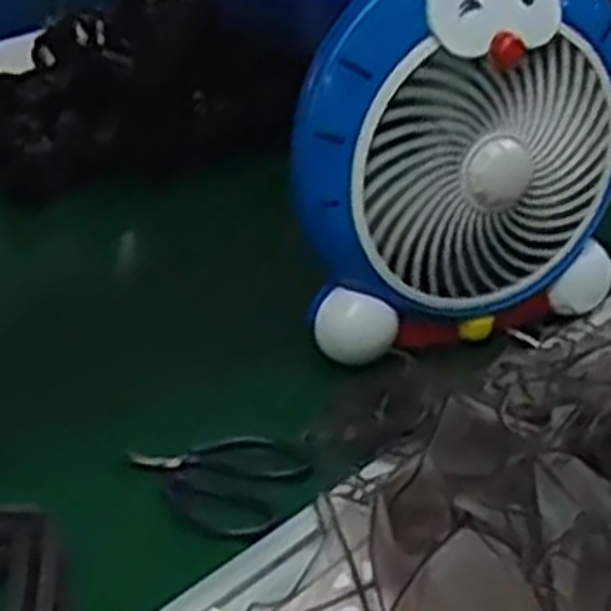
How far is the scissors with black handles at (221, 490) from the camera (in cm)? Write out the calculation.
Edge pixels: (134, 470), (302, 445)
True size ≈ 9.9 cm
Apparent size = √((302 − 134)² + (470 − 445)²) = 170 px
Focal length ≈ 1120 px
Depth = focal length × true size ÷ apparent size = 1120 × 9.9 ÷ 170 = 65.2 cm
